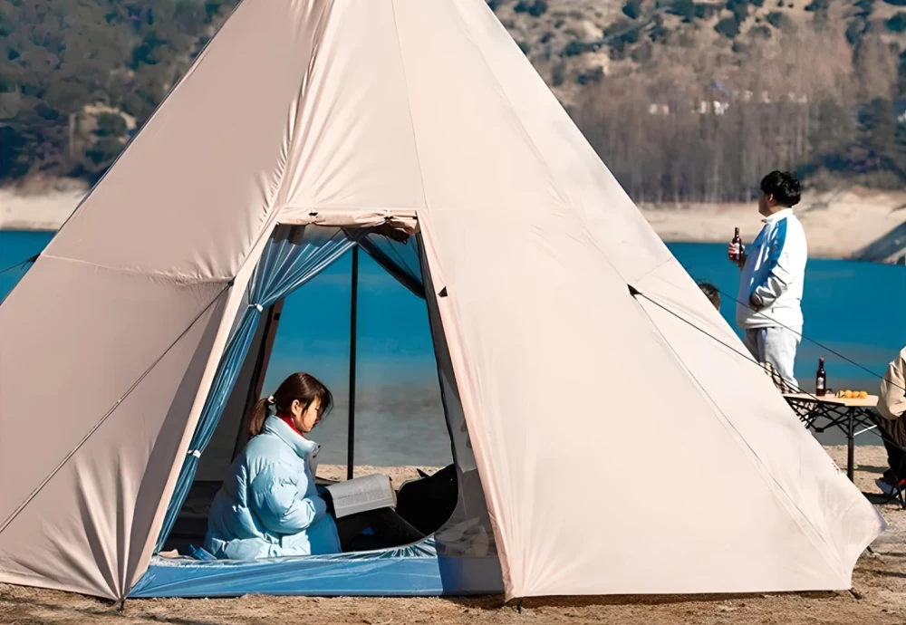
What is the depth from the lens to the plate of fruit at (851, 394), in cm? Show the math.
Edge pixels: (835, 394), (868, 394)
Real span parallel to the image plane ≈ 15.8 cm
Span in the image = 868 − 835 = 33 px
Focal length ≈ 2590 px
Depth = focal length × real span / span in the image = 2590 × 15.8 / 33 = 1240.1 cm
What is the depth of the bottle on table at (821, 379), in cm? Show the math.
Edge pixels: (821, 356), (821, 396)
Real span parallel to the image plane ≈ 19.7 cm
Span in the image = 396 − 356 = 40 px
Depth = focal length × real span / span in the image = 2590 × 19.7 / 40 = 1275.6 cm
